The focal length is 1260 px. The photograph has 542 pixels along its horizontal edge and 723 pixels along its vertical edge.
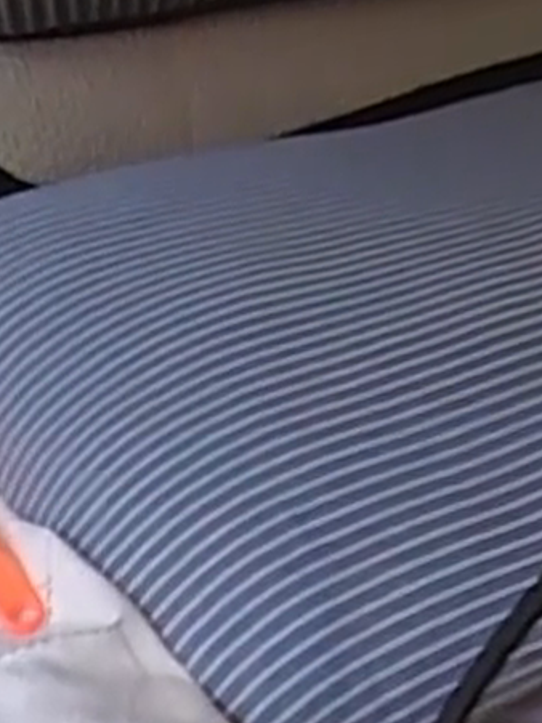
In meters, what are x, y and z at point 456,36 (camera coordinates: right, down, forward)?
(0.141, -0.248, 0.961)

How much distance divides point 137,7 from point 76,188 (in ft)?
0.438

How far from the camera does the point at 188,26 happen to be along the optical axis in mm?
851

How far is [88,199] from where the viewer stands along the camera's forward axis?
0.808 meters

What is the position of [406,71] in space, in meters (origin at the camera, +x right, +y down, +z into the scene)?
(0.103, -0.220, 0.956)

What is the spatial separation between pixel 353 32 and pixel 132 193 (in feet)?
0.710

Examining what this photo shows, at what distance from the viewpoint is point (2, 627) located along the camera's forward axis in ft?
1.913

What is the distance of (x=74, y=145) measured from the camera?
82.7 centimetres

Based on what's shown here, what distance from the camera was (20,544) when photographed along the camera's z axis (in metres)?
0.612

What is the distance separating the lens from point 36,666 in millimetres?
545

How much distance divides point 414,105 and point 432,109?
0.015 m

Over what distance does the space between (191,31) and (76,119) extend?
0.348 feet

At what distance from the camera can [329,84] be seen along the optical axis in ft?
2.986

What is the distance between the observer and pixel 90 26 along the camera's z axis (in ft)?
2.678

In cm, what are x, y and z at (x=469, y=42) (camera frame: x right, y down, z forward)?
(15.2, -24.6, 97.2)

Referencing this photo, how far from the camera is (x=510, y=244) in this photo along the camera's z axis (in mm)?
987
